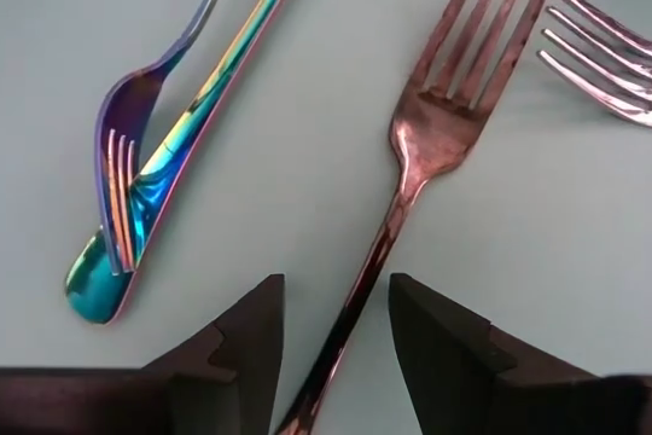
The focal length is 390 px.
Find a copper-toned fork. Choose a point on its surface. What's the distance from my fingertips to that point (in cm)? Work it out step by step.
Where the fingertips would meet: pixel (335, 289), depth ≈ 11.0 cm
Copper-toned fork: pixel (640, 92), depth ≈ 10.6 cm
Ahead = object depth - fingertip depth = 10.6 - 11.0 = -0.4 cm
Right of the fingertips ≈ 8.3 cm
Down from the fingertips ≈ -5.4 cm
Total distance = √(ahead² + right² + down²) = √((-0.4)² + 8.3² + (-5.4)²) = 9.9 cm
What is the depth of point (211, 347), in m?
0.064
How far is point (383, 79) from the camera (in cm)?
11.1
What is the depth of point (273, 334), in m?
0.082
